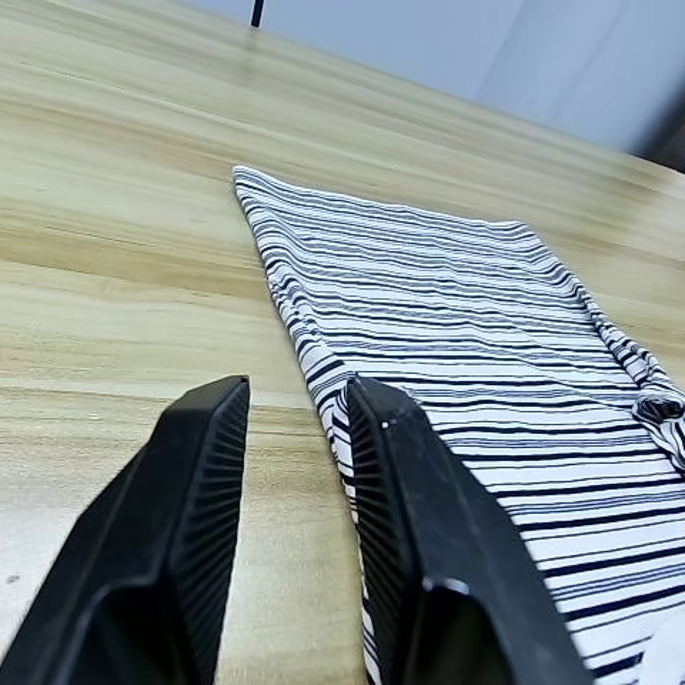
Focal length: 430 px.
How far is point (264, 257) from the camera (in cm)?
27.3
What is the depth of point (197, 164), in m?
0.334
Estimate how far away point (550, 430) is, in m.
0.243
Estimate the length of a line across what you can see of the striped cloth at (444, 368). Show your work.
Physical size: about 36.8 cm
Edge pixels: (254, 170), (677, 612)
Size in the image = sqrt((677 - 254)^2 + (612 - 170)^2) = 612 px
